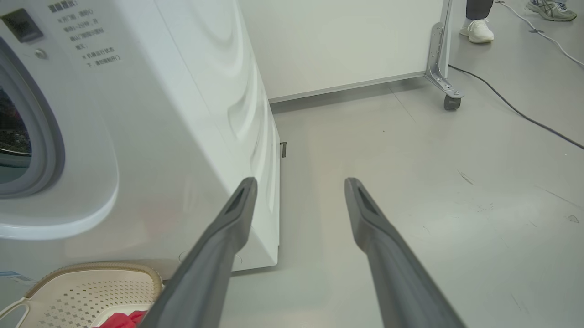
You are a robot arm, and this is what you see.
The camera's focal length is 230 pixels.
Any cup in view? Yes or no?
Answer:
no
The washer at (182, 113) vs pixel (222, 82), which is nearer the lens?
Answer:
washer at (182, 113)
Camera distance of pixel (158, 199) in inches? Number only.
Answer:
11.2
